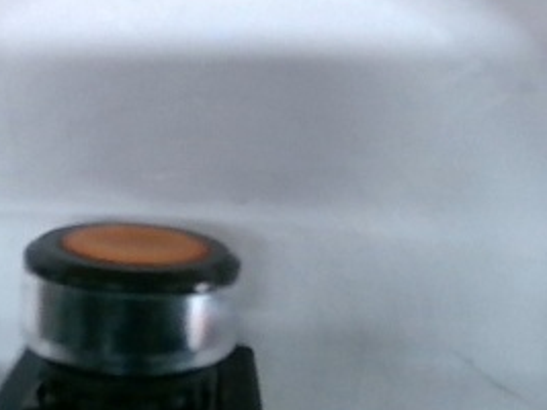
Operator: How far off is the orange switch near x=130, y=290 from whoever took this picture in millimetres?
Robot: 122 millimetres
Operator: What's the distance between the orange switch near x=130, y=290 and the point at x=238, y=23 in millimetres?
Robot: 50 millimetres
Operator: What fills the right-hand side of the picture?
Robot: It is a plain, pale grey-white surface.
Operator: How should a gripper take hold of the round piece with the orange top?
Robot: Gently, around its sides
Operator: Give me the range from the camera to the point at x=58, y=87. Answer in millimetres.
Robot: 139 millimetres
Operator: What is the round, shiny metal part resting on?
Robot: A black base
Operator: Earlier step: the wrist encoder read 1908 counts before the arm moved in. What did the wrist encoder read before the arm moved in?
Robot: 1908 counts
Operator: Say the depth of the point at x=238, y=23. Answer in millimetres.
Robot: 137 millimetres
